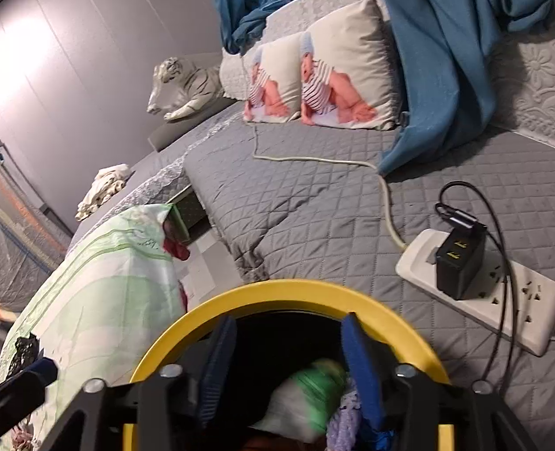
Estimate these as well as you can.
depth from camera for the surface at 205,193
That's 78.7 centimetres.

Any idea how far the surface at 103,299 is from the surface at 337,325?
roughly 34.9 centimetres

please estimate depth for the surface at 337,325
Estimated at 20.1 centimetres.

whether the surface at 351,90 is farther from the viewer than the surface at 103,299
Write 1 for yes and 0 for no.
1

